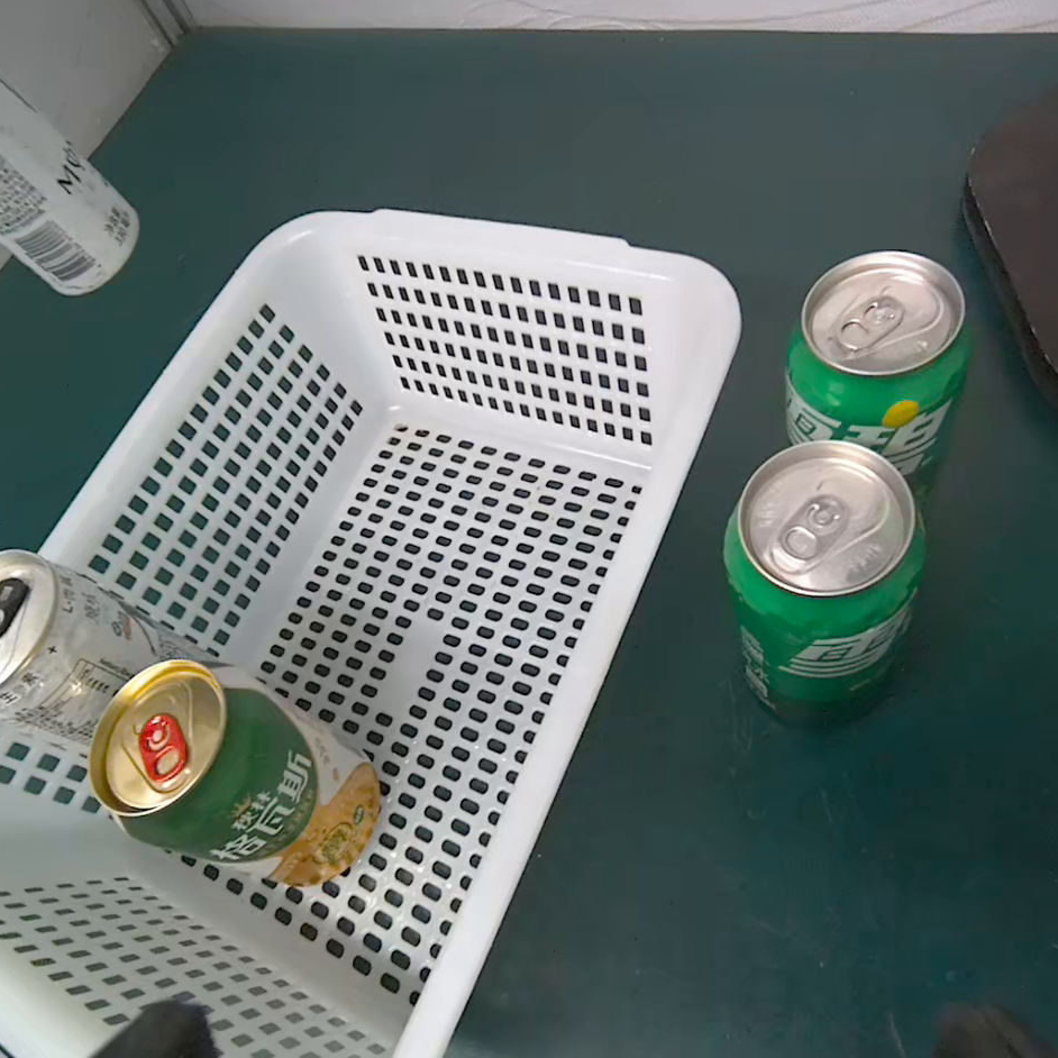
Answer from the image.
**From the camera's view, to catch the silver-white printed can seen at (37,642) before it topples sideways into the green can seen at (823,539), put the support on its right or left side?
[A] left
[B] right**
[B] right

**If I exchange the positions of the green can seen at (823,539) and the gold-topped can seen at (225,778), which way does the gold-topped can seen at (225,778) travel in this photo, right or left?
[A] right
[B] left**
[A] right

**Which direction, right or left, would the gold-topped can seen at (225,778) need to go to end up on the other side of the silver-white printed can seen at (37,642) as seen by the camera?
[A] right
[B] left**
[B] left

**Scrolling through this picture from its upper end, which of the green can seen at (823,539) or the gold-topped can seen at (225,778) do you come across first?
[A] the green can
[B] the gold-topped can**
[A] the green can

